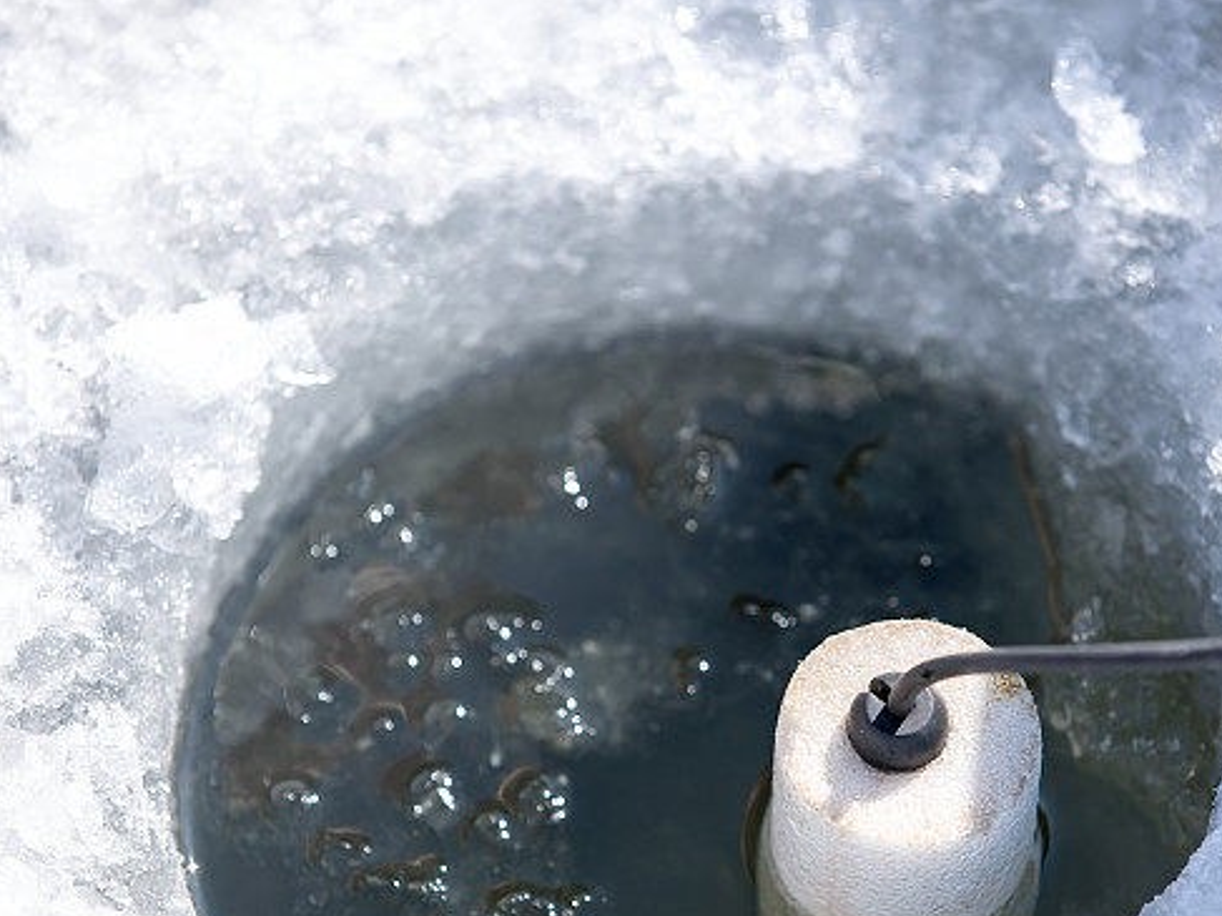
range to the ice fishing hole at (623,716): 567 mm
